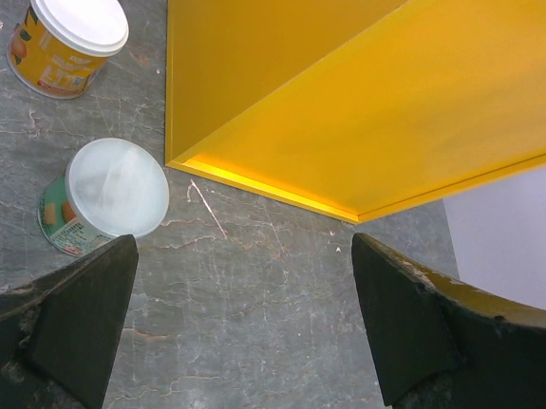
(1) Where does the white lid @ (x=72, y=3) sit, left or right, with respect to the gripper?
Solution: left
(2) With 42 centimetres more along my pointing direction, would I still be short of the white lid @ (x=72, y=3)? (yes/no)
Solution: no
